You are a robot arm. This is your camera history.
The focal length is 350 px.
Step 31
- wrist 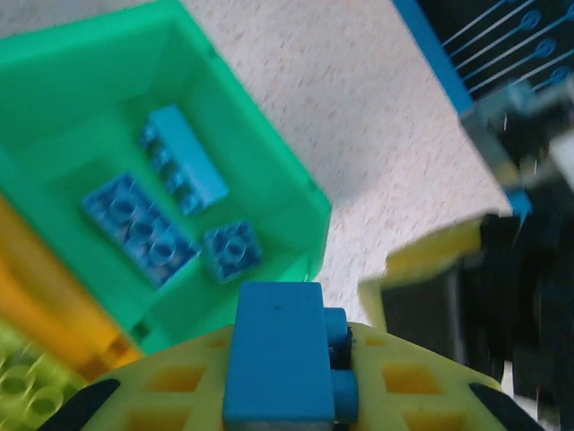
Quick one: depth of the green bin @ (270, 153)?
about 19.5 cm
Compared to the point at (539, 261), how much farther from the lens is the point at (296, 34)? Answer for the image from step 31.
about 19.7 cm
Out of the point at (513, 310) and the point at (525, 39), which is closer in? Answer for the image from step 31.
the point at (513, 310)
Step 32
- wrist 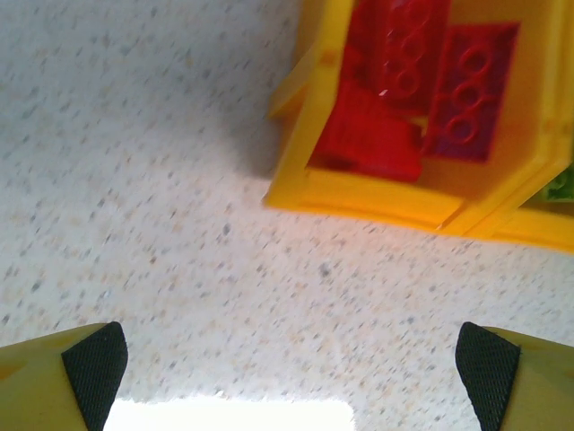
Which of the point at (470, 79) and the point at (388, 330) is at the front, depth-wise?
the point at (470, 79)
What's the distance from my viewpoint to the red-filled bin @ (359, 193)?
about 17.3 cm
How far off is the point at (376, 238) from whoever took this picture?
about 22.3 cm
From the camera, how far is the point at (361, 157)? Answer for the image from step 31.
about 33.6 cm
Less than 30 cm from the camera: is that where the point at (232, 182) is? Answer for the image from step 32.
yes
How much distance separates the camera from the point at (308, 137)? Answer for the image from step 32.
about 14.0 cm
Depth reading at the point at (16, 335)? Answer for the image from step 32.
about 16.4 cm
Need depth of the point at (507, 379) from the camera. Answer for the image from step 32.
about 7.3 cm
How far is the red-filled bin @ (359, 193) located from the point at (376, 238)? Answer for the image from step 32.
about 6.0 cm
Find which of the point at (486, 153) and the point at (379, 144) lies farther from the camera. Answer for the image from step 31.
the point at (379, 144)
